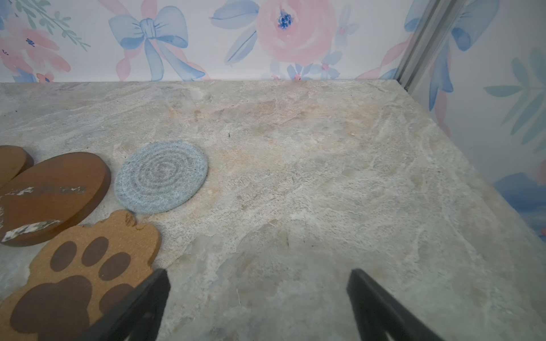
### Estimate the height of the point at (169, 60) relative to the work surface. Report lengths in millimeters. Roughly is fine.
21 millimetres

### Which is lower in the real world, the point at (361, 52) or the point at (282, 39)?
The point at (361, 52)

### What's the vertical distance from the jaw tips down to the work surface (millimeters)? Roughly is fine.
72 millimetres

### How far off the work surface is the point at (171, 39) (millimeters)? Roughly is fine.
56 millimetres

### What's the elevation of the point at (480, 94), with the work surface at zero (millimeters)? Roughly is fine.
31 millimetres

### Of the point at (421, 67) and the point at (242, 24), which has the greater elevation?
The point at (242, 24)

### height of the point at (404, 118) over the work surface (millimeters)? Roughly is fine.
0 millimetres

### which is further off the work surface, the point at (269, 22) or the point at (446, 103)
The point at (269, 22)

